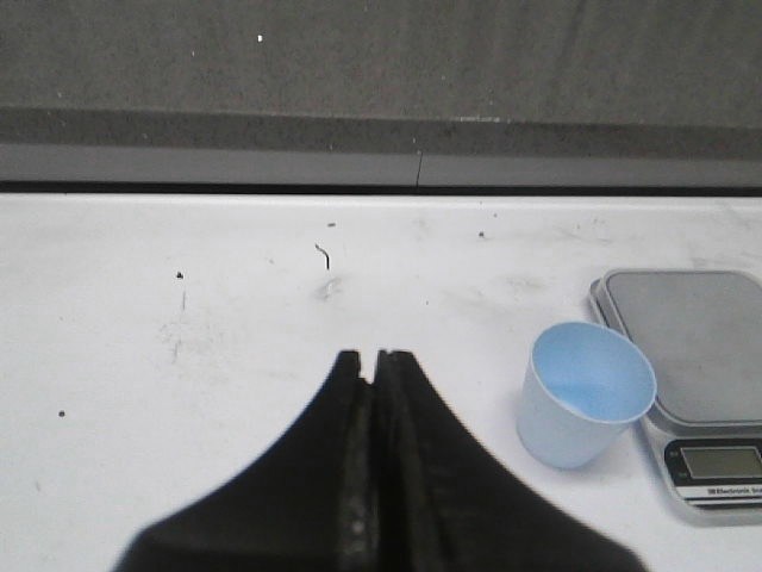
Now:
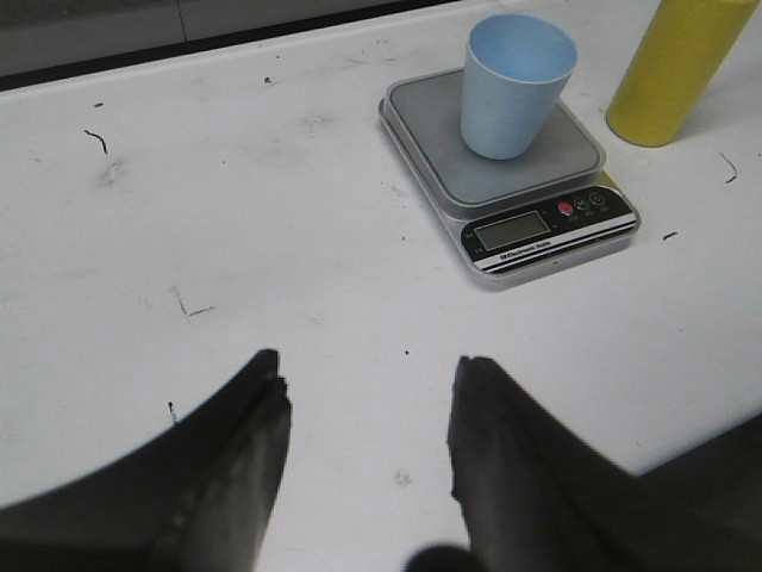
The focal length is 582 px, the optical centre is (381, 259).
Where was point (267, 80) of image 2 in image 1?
[481, 234]
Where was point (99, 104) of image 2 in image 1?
[332, 224]
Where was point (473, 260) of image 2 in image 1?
[675, 484]
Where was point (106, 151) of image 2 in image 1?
[328, 268]
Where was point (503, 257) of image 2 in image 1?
[711, 492]
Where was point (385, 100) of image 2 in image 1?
[599, 282]
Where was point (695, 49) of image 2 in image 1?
out of view
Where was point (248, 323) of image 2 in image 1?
hidden
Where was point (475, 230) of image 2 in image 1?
[682, 450]
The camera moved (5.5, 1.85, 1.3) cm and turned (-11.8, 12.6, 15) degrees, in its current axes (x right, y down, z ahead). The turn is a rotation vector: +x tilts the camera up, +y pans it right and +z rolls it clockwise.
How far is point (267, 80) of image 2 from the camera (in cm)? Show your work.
In image 1: (481, 234)
Lens distortion: small
Without the rotation = (481, 234) rotated by (11.8, -12.6, -15) degrees = (328, 104)
Disparity in x = 328 − 267 = 61 px
Pixels from centre = 328 − 381 = -53 px
Depth = (focal length × move right − pixels from centre × move ahead) / disparity = (582 × 5.5 − (-53) × 1.3) / 61 = (3201 − (-68.9)) / 61 = 3269.9 / 61 = 53.6 cm
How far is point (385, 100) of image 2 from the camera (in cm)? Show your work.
In image 1: (599, 282)
Lens distortion: small
Without the rotation = (599, 282) rotated by (11.8, -12.6, -15) degrees = (449, 125)
Disparity in x = 449 − 385 = 64 px
Pixels from centre = 449 − 381 = 68 px
Depth = (focal length × move right − pixels from centre × move ahead) / disparity = (582 × 5.5 − 68 × 1.3) / 64 = (3201 − 88.4) / 64 = 3112.6 / 64 = 48.6 cm
